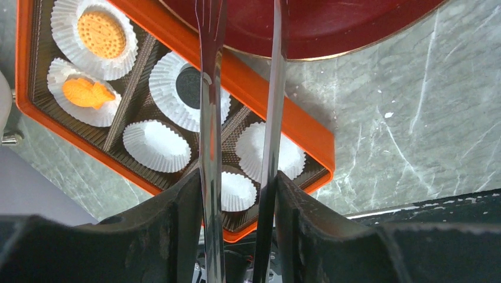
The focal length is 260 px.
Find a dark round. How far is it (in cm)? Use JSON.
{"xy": [188, 76], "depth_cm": 26.5}
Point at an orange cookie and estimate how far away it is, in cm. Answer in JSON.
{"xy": [101, 35], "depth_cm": 26.4}
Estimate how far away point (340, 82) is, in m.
0.25
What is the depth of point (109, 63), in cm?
29.0
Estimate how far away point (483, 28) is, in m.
0.20
